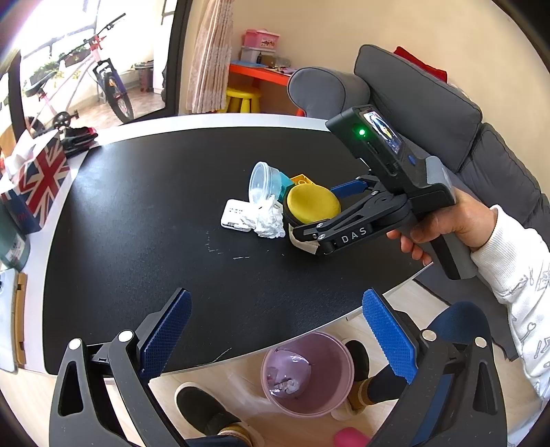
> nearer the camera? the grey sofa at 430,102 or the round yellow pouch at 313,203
The round yellow pouch.
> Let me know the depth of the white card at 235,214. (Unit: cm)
Approximately 26.5 centimetres.
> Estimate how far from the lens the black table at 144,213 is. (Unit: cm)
Approximately 24.3 centimetres.
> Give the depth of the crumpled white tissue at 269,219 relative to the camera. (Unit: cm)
Approximately 23.9 centimetres.
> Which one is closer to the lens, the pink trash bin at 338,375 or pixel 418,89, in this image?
The pink trash bin at 338,375.
